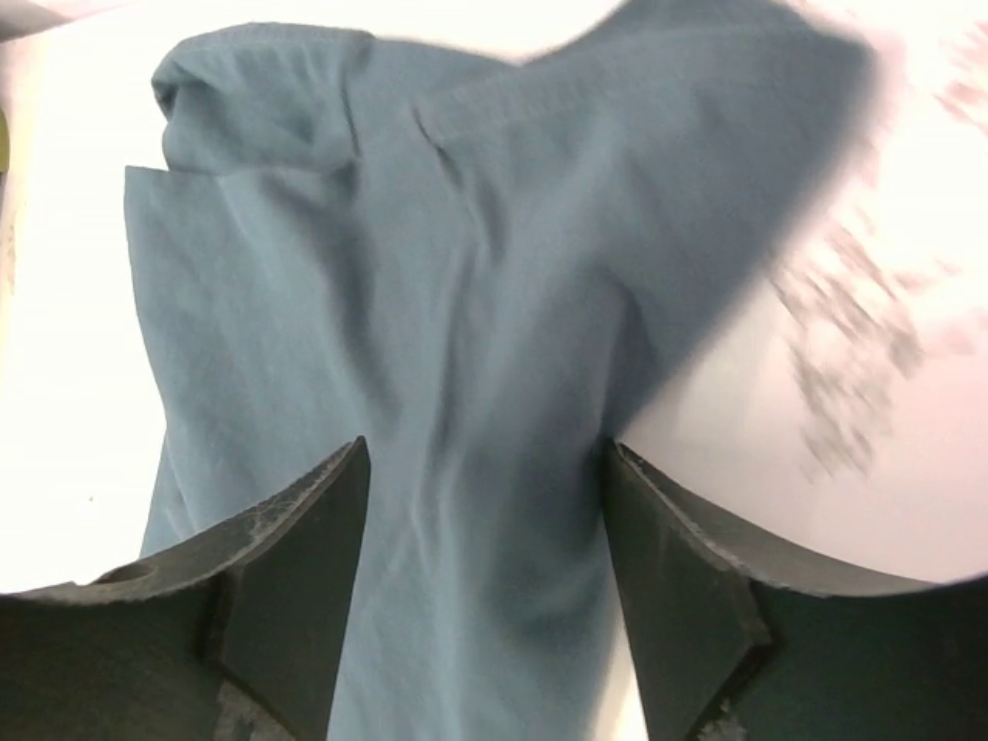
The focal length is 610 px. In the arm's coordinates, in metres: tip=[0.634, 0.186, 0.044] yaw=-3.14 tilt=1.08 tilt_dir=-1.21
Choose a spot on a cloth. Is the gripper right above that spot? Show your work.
Cloth: at (463, 386)
Where the gripper would land: (507, 454)
Error right in the image ~ -0.015 m
Error up in the image ~ 0.019 m
Image right, in the arm's axes = (cos(yaw), sin(yaw)) = (cos(-3.14), sin(-3.14)) = (-1.000, -0.002)
Image up, in the arm's axes = (-sin(yaw), cos(yaw)) = (0.002, -1.000)
Move = error right * image right + error up * image up = -0.015 * (-1.000, -0.002) + 0.019 * (0.002, -1.000) = (0.015, -0.019) m
New position = tip + move = (0.634, 0.186) + (0.015, -0.019) = (0.649, 0.167) m
Length of the move = sqrt(0.015**2 + (-0.019)**2) = 0.024 m
Lined up (within 0.02 m)? 0.024 >= 0.02, so no
